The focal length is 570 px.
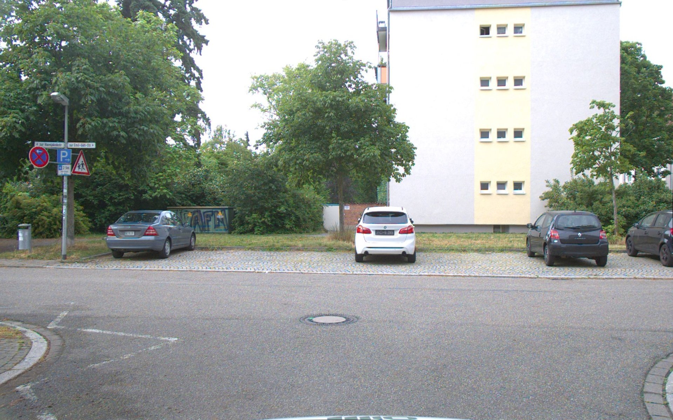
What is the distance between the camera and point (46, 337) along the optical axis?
21.2 feet

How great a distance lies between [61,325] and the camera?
708 centimetres

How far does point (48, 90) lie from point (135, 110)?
242cm

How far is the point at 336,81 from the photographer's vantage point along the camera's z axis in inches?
849

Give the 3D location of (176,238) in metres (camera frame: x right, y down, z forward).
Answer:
(-5.34, 0.98, 18.29)

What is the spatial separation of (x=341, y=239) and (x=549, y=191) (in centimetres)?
1344

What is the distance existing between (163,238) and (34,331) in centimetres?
1046

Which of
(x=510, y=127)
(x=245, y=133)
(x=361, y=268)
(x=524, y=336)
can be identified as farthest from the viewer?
(x=245, y=133)

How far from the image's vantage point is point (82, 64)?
17466mm

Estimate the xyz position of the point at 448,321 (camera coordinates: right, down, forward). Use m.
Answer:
(1.37, 1.40, 7.25)

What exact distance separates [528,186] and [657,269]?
16893 mm

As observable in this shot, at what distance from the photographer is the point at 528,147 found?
31151 millimetres

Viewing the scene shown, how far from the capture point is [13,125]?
15.8 metres

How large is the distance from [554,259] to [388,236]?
4641mm

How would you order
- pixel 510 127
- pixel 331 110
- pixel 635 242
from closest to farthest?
pixel 635 242
pixel 331 110
pixel 510 127

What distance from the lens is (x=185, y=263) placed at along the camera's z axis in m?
16.0

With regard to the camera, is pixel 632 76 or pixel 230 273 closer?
pixel 230 273

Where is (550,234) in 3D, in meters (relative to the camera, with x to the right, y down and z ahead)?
(5.75, 0.73, 15.62)

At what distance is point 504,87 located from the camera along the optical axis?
3151 centimetres

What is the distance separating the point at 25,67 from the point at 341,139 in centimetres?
1030

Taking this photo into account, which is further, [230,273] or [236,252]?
[236,252]

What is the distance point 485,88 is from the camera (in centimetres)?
3165

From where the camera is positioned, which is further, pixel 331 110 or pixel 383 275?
pixel 331 110
